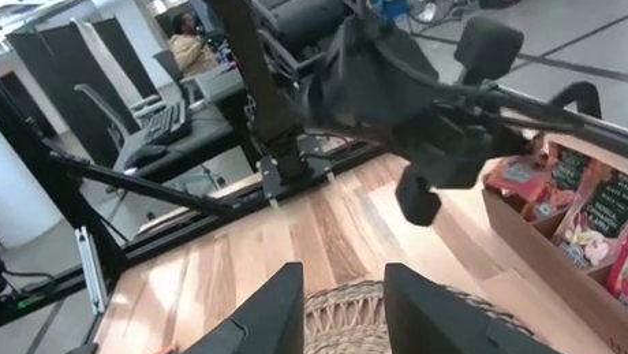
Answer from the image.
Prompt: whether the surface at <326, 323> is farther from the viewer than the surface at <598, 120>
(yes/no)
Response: no

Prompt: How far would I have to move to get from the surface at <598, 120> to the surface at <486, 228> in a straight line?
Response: approximately 218 mm

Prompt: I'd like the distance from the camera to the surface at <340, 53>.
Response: approximately 313 mm

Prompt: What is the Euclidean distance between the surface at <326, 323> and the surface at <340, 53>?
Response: approximately 286 mm

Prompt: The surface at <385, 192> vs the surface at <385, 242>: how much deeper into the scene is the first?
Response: approximately 106 mm

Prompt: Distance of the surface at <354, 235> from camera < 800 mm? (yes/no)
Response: yes

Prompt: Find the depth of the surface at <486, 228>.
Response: approximately 501 mm

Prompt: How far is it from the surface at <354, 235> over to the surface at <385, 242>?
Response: approximately 54 mm

